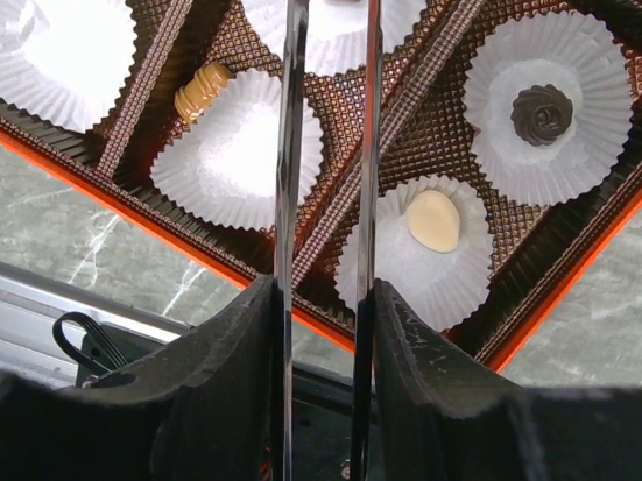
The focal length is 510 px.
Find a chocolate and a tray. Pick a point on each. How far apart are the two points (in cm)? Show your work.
Chocolate: pixel (542, 104), depth ≈ 23.9 cm
Tray: pixel (185, 5), depth ≈ 21.2 cm
Difference in the image plane ≈ 16.5 cm
Depth difference = 23.9 - 21.2 = 2.7 cm
Distance = √(difference in the image plane² + depth difference²) = √(16.5² + 2.7²) = 16.7 cm
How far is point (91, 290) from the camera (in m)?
0.316
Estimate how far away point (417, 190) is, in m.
0.251
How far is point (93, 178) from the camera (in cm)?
24.1
